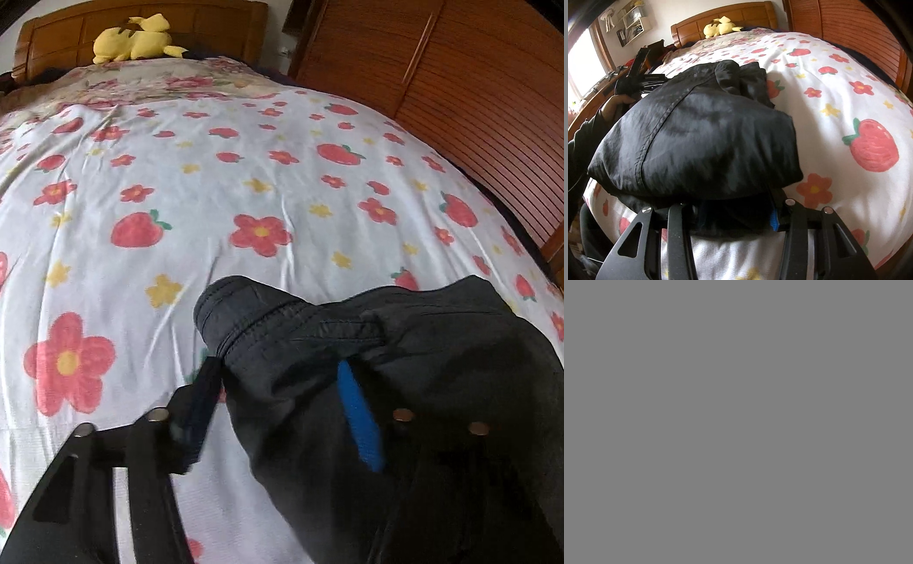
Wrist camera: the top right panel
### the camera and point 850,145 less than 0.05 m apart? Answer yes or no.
No.

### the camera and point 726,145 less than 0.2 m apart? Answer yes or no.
Yes.

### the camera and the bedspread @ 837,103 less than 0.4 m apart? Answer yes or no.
Yes.

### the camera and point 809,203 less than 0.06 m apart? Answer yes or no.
No.

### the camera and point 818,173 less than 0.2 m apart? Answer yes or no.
Yes.

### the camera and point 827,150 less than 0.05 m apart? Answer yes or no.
No.

